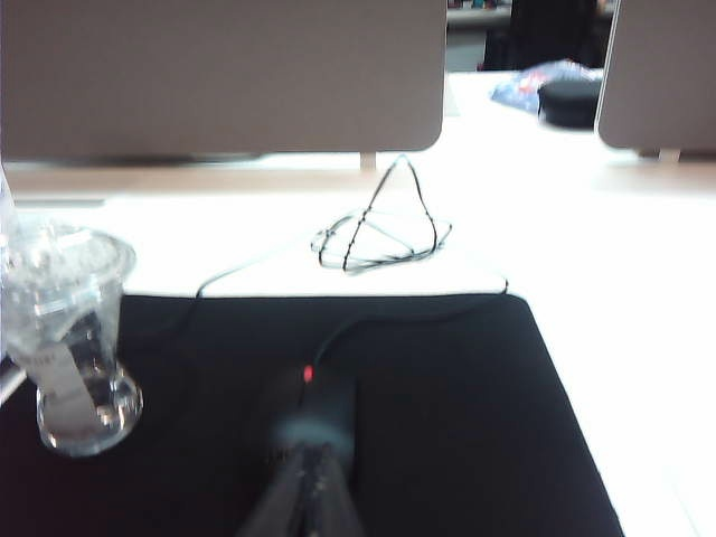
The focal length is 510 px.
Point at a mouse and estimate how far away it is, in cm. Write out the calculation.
Position in the image: (307, 403)
Opposite edges: (252, 415), (353, 423)
Span in pixels = sqrt((353 - 252)^2 + (423 - 415)^2) = 101 px
Physical span ≈ 5.6 cm
Distance from the camera = focal length * physical span / span in pixels = 510 * 5.6 / 101 = 28.3 cm
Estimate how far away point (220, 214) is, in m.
0.59
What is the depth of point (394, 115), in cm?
67.2
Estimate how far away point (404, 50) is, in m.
0.63
